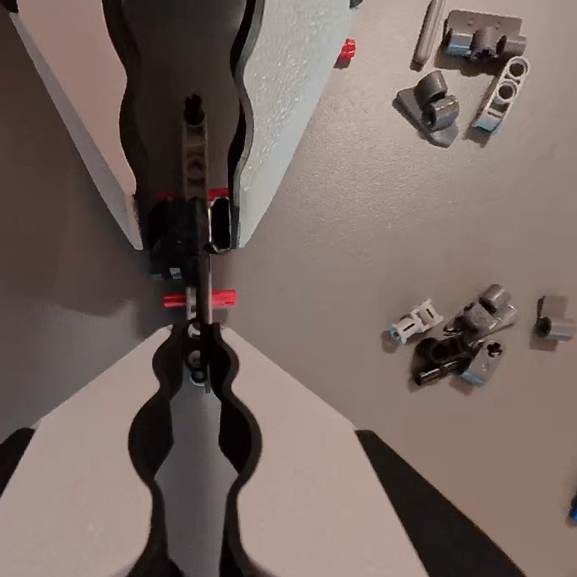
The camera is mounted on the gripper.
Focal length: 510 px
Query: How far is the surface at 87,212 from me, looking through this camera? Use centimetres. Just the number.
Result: 17
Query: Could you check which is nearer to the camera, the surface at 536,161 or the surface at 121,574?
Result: surface at 121,574
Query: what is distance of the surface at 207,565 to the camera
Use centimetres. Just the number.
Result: 15
